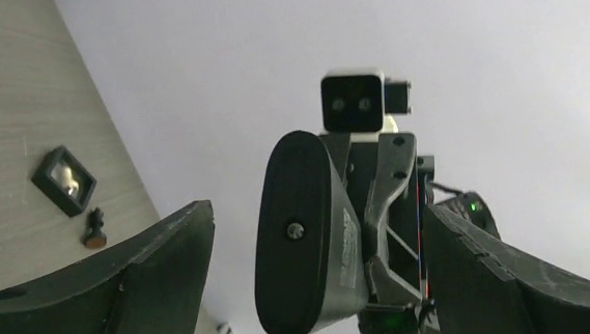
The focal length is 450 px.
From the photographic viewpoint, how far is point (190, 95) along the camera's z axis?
0.81 meters

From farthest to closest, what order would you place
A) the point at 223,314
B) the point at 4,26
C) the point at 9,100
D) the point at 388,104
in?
1. the point at 223,314
2. the point at 4,26
3. the point at 9,100
4. the point at 388,104

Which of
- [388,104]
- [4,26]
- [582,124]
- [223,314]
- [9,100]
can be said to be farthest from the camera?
[223,314]

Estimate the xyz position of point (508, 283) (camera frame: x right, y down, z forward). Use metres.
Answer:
(0.040, 0.022, 0.081)

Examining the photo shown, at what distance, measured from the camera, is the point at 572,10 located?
0.73 metres

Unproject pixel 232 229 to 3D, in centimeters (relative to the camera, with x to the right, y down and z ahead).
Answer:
(-11.0, 11.3, 81.8)

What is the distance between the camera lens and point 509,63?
2.450 ft

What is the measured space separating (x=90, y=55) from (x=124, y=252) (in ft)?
2.66

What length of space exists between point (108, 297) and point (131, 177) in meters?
0.74

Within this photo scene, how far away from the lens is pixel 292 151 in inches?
4.92

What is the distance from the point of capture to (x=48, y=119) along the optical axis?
63.6 cm

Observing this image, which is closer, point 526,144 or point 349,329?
point 526,144

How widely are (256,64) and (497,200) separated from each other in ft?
1.60

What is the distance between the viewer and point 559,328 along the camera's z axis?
64mm

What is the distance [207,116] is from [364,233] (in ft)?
2.16

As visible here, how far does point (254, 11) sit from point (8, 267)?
0.53 m

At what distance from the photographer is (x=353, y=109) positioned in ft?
1.01

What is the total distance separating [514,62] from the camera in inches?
29.35

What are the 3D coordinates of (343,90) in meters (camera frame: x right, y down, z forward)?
(0.034, -0.052, 0.305)

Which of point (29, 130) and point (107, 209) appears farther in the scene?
point (107, 209)

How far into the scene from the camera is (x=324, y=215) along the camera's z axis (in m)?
0.12

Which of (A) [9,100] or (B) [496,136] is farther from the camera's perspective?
(B) [496,136]

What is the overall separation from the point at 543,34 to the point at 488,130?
18.8cm
